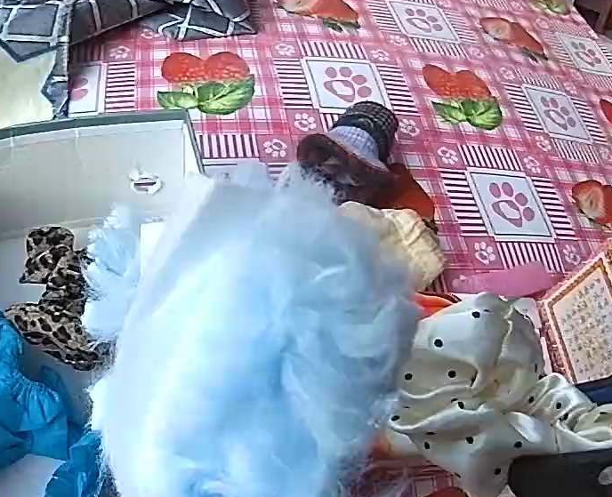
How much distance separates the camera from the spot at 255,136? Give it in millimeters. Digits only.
425
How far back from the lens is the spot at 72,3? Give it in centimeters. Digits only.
40.9
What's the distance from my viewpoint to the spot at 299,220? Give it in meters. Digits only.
0.096
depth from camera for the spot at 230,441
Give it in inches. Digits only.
3.2
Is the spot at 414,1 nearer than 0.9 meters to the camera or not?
yes
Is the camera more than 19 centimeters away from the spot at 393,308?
no
